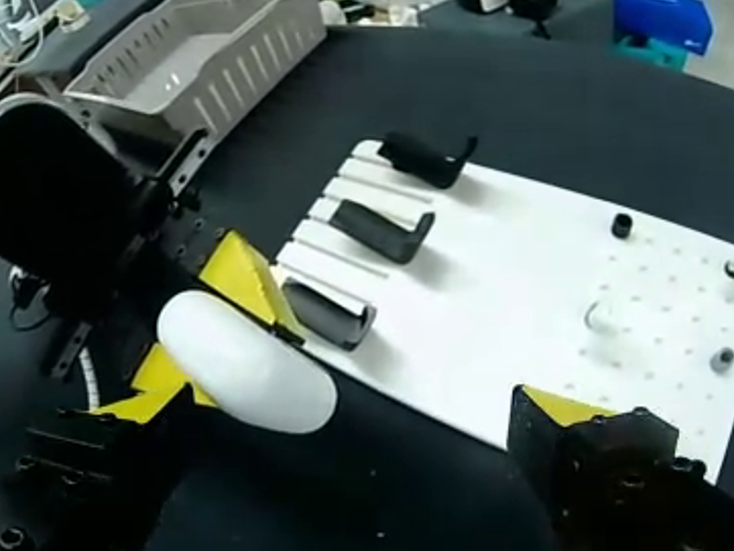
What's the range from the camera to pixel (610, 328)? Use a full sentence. Relative to the camera, pixel (610, 328) sits at a depth of 201mm.
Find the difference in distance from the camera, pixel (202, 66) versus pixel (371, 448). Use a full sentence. The range offset of pixel (202, 66) beyond pixel (371, 448) is 110mm.
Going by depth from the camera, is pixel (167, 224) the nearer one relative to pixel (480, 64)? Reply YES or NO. YES
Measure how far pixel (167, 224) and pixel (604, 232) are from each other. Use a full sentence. The estimated distance from pixel (604, 232) to pixel (167, 224) is 232mm.
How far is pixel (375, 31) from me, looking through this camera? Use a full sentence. Along the camera's viewing axis, pixel (375, 31) is 424mm out.
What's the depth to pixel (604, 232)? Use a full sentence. From the look of it, pixel (604, 232) is 226mm from the camera.
